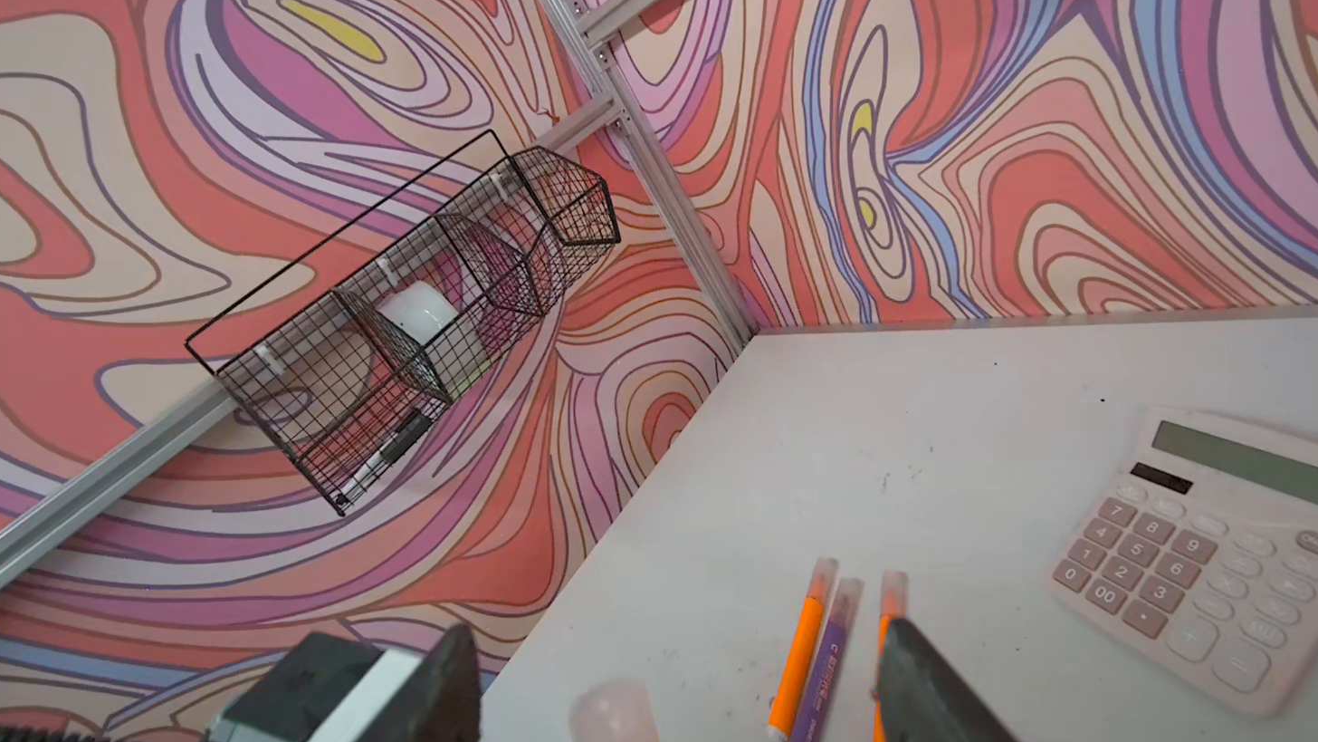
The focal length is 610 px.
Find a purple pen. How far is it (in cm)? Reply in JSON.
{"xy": [826, 664], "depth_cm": 43.5}
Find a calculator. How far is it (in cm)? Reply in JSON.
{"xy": [1219, 551], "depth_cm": 34.9}
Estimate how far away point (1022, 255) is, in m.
0.613
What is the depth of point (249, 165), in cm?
57.5
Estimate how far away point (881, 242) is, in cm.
71.3
